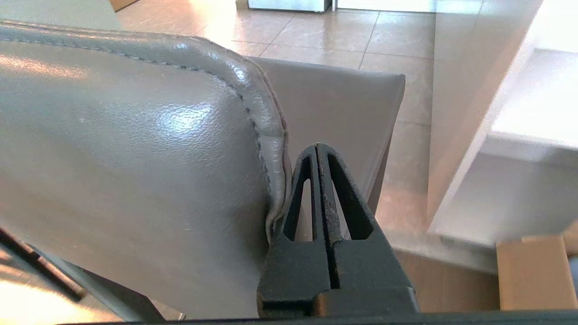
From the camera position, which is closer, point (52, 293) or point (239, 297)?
point (239, 297)

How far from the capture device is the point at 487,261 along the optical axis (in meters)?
0.80

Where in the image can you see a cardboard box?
(535,273)

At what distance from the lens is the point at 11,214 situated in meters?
0.20

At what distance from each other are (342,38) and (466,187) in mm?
1338

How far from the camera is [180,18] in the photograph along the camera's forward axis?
229.2 cm

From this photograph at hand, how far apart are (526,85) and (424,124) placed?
2.143 ft

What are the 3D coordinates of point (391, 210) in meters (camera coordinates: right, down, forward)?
(0.326, 0.153, 0.944)

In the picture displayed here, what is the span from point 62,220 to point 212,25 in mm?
2288

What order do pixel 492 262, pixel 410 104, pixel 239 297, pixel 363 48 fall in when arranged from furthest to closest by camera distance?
pixel 363 48, pixel 410 104, pixel 492 262, pixel 239 297

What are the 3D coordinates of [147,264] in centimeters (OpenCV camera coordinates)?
(-8.5, 5.9, 16.8)

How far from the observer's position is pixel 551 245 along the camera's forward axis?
66.5 centimetres

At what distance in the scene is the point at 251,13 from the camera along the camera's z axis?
2.24 meters

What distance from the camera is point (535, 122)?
1.654 feet

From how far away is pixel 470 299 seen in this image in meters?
0.74

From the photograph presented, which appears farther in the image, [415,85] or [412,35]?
[412,35]

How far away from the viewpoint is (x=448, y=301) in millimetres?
746

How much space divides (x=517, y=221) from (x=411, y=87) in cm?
84.3
